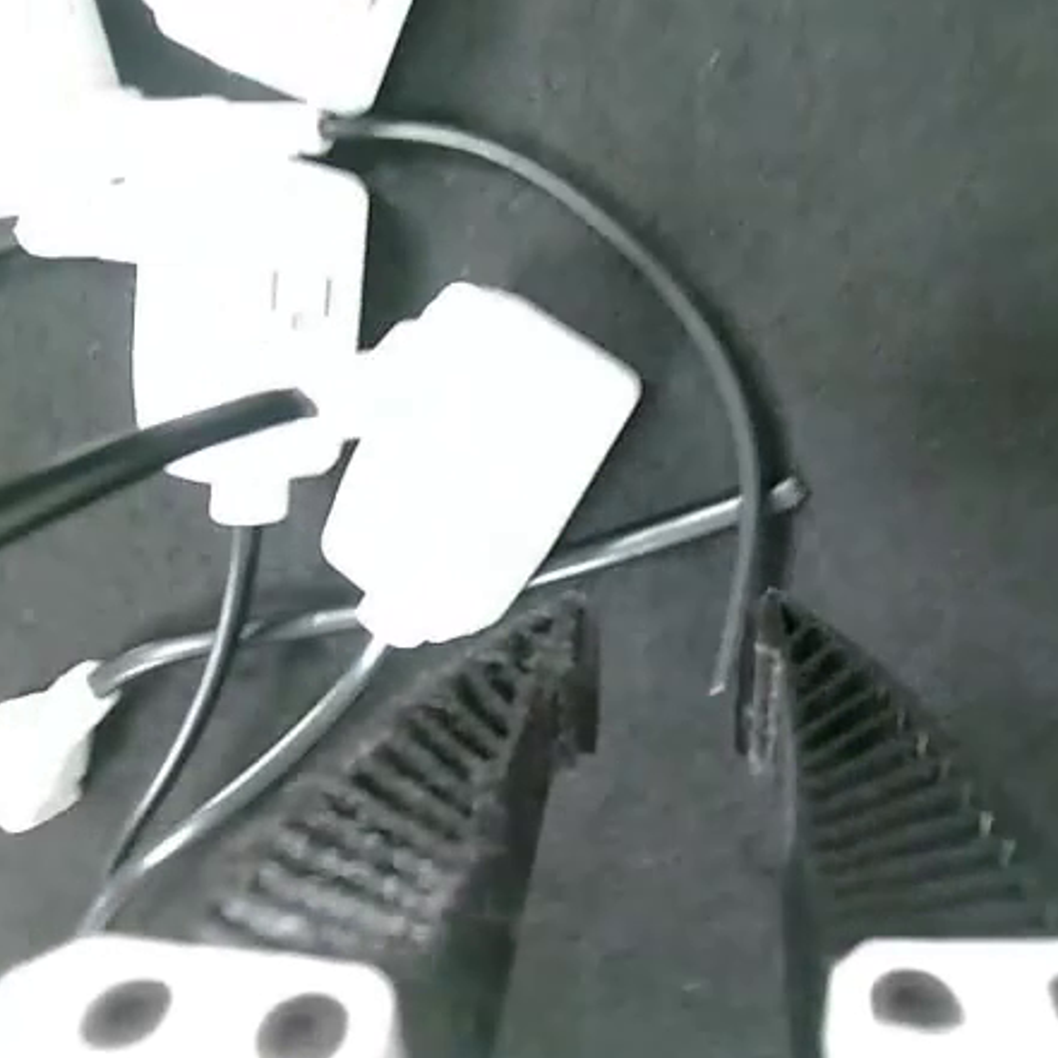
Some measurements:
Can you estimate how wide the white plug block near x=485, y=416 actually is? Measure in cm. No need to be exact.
I'd put it at 4 centimeters.

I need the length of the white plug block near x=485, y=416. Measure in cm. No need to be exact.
It measures roughly 6 centimeters.

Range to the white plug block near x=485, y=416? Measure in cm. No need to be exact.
Somewhere near 16 centimeters.

